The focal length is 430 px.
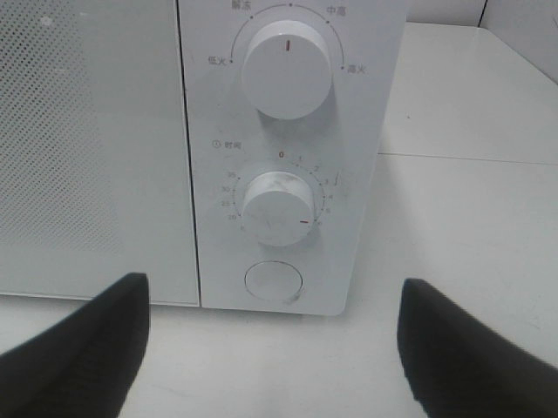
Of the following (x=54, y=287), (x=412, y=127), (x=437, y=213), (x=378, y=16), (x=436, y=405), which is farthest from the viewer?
(x=412, y=127)

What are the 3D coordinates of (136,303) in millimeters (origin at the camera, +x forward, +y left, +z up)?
(102, 33, -26)

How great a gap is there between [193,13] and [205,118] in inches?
1.82

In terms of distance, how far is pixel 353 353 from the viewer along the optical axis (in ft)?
0.905

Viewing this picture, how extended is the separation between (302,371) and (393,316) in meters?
0.078

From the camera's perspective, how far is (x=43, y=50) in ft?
0.627

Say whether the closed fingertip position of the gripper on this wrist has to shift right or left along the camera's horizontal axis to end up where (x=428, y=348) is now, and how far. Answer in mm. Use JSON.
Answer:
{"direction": "right", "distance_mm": 36}

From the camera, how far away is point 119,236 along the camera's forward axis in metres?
0.249

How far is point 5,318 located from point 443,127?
49.2 cm

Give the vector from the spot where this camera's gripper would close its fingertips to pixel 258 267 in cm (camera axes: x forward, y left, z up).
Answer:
(13.7, 1.3, -1.3)

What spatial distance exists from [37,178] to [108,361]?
173mm

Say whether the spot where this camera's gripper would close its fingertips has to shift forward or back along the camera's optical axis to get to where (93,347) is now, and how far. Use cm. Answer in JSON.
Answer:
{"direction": "back", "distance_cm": 4.1}

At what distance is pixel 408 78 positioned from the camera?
2.245 feet

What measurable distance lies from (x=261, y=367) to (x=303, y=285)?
55 mm

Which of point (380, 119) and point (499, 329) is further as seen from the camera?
point (499, 329)

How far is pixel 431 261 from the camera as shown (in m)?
0.349

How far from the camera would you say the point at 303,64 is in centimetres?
17.3

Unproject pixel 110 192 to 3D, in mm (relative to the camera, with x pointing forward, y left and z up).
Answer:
(232, 90, 0)

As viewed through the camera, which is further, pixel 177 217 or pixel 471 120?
pixel 471 120

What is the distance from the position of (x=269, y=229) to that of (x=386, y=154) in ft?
0.983

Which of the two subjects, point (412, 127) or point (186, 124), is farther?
point (412, 127)

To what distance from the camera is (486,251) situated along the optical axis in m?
0.362

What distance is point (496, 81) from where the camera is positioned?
0.689 m

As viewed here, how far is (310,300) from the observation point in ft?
0.895

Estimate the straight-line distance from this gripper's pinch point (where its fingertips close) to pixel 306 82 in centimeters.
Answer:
9.5

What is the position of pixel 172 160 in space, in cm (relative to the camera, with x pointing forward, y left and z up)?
(21.9, 5.4, 1.6)

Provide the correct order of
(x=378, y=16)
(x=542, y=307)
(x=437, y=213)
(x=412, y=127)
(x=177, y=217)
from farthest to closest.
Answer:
1. (x=412, y=127)
2. (x=437, y=213)
3. (x=542, y=307)
4. (x=177, y=217)
5. (x=378, y=16)
